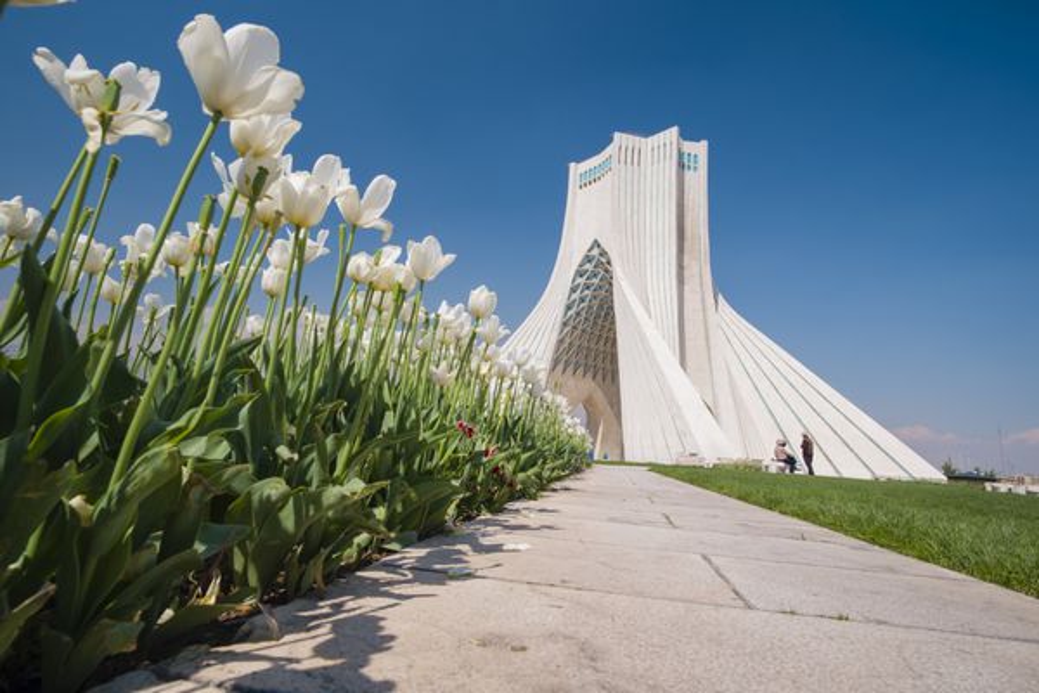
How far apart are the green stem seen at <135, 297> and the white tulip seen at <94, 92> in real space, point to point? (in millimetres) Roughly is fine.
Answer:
137 mm
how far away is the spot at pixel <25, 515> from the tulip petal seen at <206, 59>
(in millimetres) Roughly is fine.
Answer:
308 mm
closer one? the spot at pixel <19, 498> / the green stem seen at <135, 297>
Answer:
the spot at pixel <19, 498>
